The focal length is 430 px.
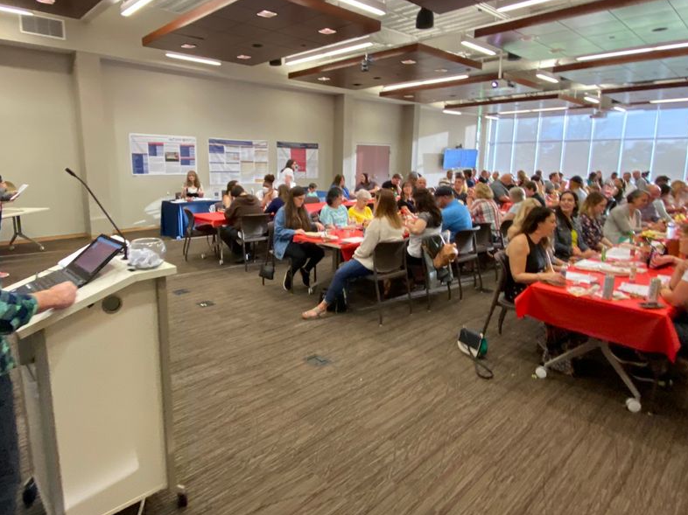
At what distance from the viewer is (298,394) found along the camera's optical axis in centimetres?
300

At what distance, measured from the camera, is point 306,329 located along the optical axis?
4.14 meters

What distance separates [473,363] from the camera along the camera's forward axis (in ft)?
11.7

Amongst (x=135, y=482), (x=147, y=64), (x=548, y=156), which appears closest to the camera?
(x=135, y=482)

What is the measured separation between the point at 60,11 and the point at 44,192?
3388mm

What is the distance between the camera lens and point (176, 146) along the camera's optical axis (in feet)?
30.9

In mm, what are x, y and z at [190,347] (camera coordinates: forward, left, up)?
(3654, 1341, -767)

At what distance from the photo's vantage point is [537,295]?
311 centimetres

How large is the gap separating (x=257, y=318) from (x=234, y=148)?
7298 millimetres

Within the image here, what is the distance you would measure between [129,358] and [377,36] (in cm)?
877

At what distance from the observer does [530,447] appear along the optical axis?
8.58ft

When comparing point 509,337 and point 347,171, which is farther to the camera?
point 347,171

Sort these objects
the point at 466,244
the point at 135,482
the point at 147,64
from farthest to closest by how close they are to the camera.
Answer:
1. the point at 147,64
2. the point at 466,244
3. the point at 135,482

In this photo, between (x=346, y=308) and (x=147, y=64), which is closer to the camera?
(x=346, y=308)

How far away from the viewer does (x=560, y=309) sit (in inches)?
120

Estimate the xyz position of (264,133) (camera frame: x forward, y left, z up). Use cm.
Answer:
(1119, 218, 338)

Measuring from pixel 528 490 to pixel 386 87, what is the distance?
12260 millimetres

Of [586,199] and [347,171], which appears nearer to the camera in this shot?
[586,199]

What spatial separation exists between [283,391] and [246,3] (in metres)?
4.85

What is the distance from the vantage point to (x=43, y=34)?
264 inches

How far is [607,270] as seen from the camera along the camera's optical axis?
138 inches

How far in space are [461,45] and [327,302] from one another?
7740 millimetres

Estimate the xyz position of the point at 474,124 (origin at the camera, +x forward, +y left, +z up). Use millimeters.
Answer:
(18491, -5529, 5777)
